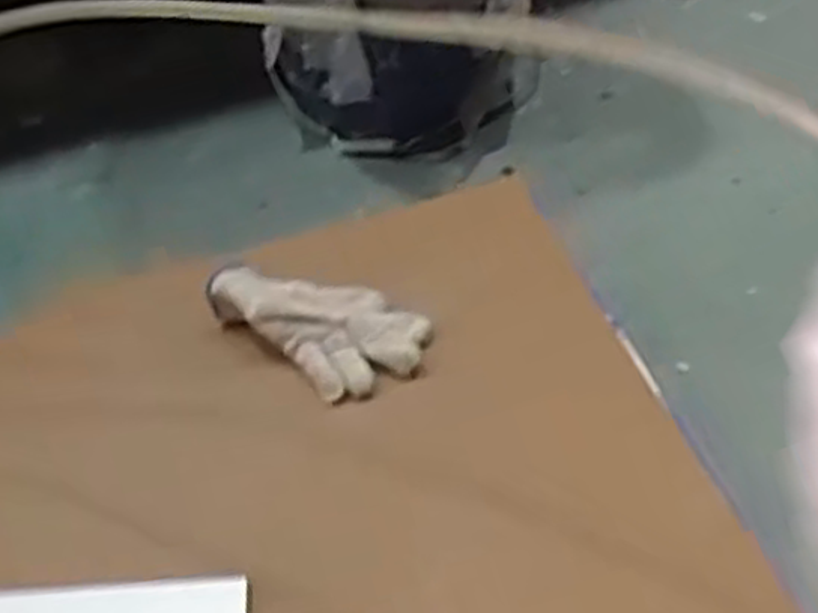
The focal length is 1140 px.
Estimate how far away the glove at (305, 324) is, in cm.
97.8
